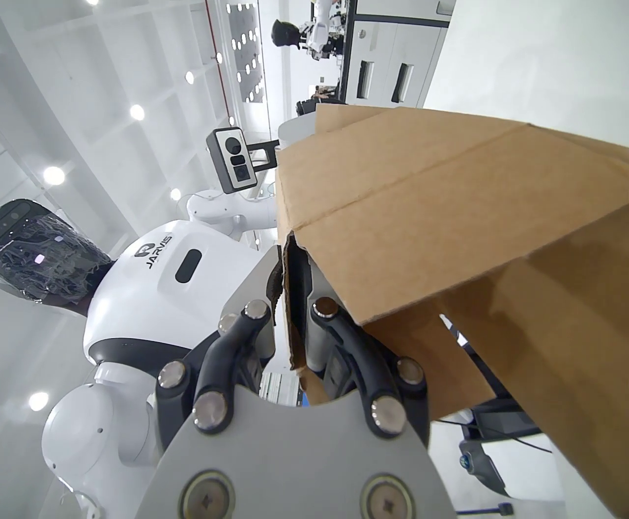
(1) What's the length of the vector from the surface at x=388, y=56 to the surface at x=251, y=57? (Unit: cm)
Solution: Around 641.9 centimeters.
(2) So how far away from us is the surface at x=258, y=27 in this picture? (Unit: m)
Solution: Close to 5.015 meters.
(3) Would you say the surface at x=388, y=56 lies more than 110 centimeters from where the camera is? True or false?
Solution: false
